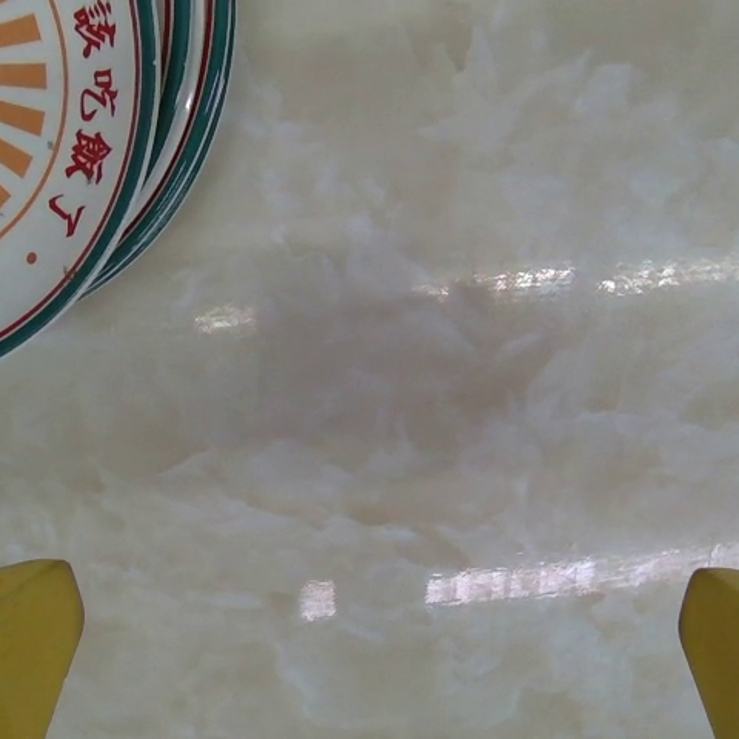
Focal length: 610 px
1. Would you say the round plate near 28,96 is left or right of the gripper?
The side of the gripper that the round plate near 28,96 is on is the left.
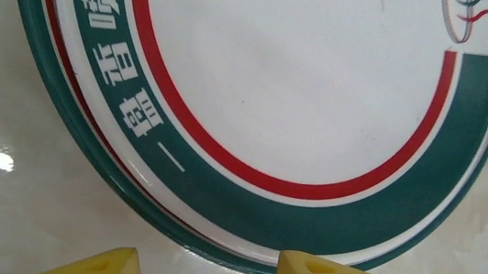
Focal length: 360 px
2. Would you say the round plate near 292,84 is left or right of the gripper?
The side of the gripper that the round plate near 292,84 is on is the right.
